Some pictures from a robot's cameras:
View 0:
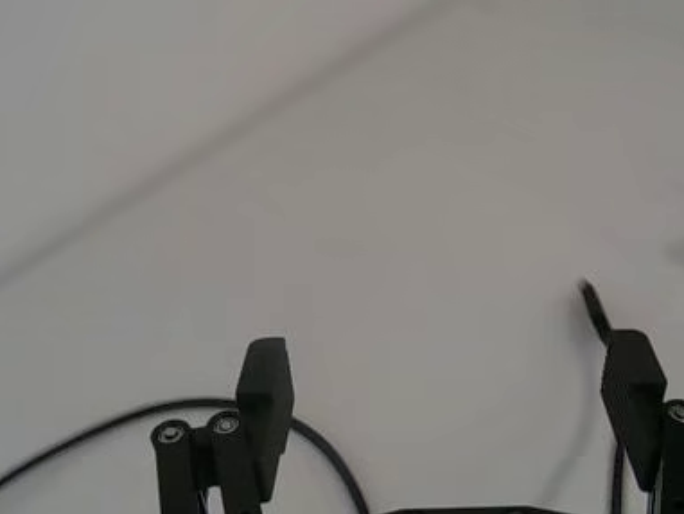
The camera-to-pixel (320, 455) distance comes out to thirty-two centimetres.
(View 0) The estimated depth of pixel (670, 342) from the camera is thirty-three centimetres.
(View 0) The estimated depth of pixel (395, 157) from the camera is fifty-one centimetres.
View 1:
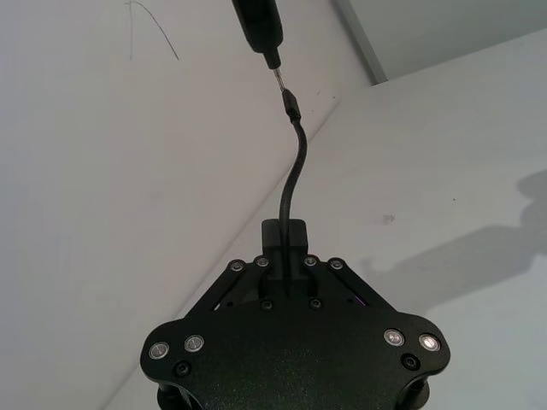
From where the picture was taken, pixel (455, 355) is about twenty-nine centimetres away.
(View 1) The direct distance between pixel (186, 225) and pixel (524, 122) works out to fifty-six centimetres.
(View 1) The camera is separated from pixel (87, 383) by forty-three centimetres.
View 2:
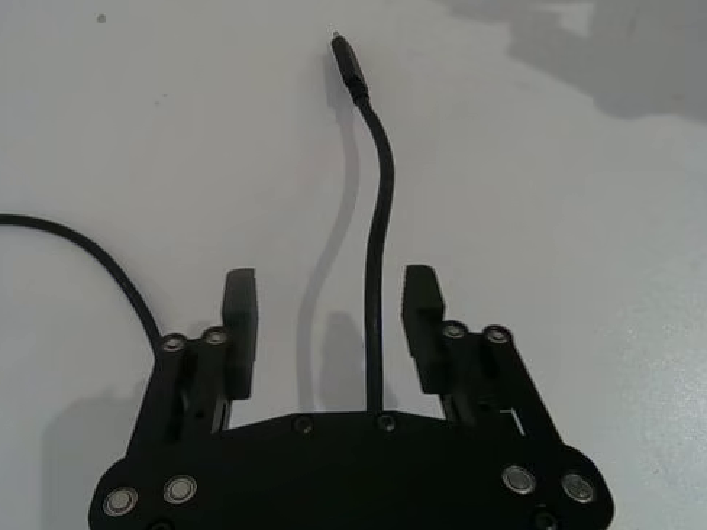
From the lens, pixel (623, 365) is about twenty-one centimetres away.
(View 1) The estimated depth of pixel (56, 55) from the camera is forty-five centimetres.
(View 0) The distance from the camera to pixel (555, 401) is thirty-two centimetres.
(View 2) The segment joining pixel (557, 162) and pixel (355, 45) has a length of eleven centimetres.
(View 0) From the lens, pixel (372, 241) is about forty-five centimetres away.
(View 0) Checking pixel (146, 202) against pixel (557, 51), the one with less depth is pixel (146, 202).
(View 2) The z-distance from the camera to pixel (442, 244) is twenty-three centimetres.
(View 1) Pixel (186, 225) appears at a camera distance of fifty-seven centimetres.
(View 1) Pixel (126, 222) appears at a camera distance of forty-nine centimetres.
